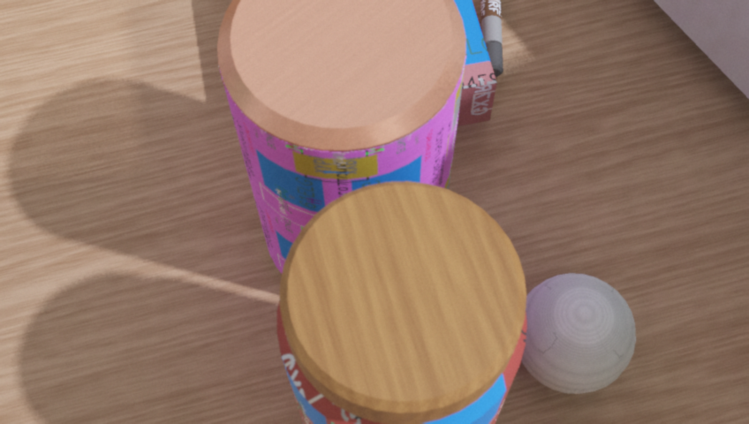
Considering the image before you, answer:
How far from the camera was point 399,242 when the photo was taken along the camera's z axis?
0.737 feet

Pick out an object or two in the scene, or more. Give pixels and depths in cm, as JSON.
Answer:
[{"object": "can", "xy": [339, 100], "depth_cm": 24.7}, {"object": "ball", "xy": [577, 334], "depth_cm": 30.6}]

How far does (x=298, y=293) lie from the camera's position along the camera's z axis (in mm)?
220

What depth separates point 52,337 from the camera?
34.8 cm

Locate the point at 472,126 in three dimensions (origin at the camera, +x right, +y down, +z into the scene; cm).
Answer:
(3.8, -3.3, 38.4)

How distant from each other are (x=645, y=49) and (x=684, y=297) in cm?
10.7

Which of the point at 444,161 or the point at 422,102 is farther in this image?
the point at 444,161

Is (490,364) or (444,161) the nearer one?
(490,364)

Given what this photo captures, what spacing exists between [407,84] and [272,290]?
131 mm

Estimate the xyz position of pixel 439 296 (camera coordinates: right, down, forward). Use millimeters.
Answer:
(15, 19, 219)

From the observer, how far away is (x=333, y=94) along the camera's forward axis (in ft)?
0.81

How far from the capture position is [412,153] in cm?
25.8

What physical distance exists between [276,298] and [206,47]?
11.5 cm

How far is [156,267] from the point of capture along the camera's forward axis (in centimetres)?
35.9

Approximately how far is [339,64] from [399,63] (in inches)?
0.61

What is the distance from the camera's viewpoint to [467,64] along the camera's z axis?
36.3 cm

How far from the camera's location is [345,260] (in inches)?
8.78

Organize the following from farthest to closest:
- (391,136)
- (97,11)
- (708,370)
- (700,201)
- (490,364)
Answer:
(97,11) → (700,201) → (708,370) → (391,136) → (490,364)
